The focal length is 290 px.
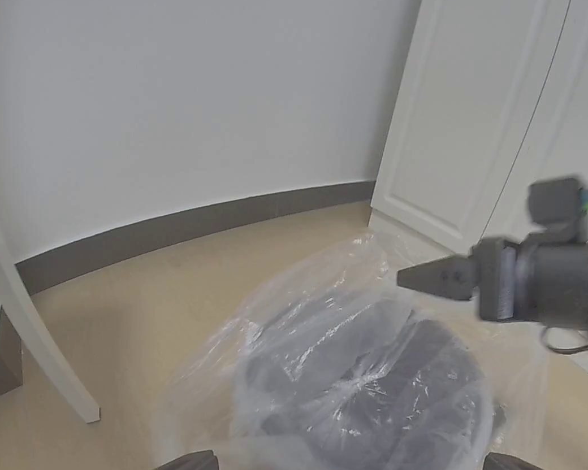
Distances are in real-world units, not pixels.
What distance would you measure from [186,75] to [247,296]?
1.790 feet

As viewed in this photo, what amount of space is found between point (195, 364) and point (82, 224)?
465 millimetres

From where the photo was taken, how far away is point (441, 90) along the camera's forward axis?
0.74 meters

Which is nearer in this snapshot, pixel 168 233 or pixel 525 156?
pixel 525 156

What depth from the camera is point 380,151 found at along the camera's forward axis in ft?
4.08

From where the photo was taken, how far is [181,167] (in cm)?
77.8

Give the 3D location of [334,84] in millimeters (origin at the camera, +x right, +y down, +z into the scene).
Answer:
(117, -503, 950)

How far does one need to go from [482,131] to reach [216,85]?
68.0 centimetres

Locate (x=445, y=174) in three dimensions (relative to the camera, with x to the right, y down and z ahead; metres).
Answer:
(0.421, -0.191, 0.779)

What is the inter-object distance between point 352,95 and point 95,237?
0.90 metres

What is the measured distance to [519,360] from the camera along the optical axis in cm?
52.8

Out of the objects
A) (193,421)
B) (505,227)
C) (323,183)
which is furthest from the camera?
(323,183)

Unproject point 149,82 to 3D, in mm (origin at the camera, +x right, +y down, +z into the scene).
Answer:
(-331, -357, 639)

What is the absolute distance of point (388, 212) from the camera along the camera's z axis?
3.182ft

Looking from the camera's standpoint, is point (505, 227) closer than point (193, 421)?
No

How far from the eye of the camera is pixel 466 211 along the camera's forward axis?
0.74m

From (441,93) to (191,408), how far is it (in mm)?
943

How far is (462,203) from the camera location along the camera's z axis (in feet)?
2.47

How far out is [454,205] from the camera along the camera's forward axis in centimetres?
77.2

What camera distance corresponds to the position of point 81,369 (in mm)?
451

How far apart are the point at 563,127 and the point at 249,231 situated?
0.90 meters

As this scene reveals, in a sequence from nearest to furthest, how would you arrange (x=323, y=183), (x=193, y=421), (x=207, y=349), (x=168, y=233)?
(x=193, y=421) → (x=207, y=349) → (x=168, y=233) → (x=323, y=183)

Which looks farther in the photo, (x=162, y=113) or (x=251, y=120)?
(x=251, y=120)
